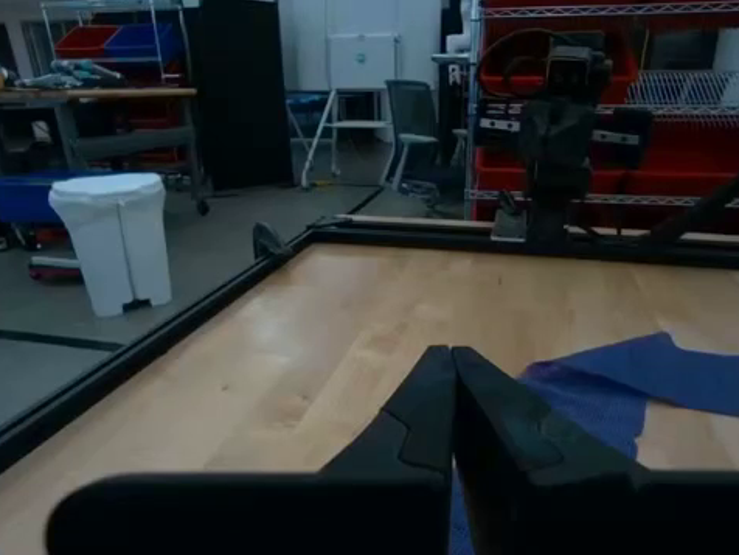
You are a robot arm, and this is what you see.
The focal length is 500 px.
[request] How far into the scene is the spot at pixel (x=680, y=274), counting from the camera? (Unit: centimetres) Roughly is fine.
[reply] 64 centimetres
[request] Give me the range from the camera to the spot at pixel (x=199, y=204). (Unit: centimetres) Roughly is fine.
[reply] 407 centimetres
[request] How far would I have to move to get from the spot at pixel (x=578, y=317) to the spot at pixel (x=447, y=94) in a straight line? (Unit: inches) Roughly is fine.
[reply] 99 inches
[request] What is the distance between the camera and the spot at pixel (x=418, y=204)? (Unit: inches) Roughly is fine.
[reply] 143 inches
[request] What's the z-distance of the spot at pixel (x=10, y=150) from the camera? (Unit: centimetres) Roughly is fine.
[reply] 324 centimetres
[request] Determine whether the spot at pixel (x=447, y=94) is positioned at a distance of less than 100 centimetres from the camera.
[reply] Nope
